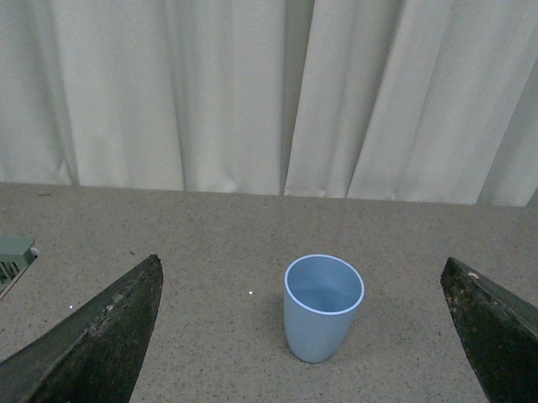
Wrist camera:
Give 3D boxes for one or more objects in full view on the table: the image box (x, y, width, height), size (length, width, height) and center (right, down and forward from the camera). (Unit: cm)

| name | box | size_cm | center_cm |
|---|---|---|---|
| light blue cup | [284, 254, 80, 109] | [7.8, 7.7, 10.4] | [5.3, 12.4, 36.0] |

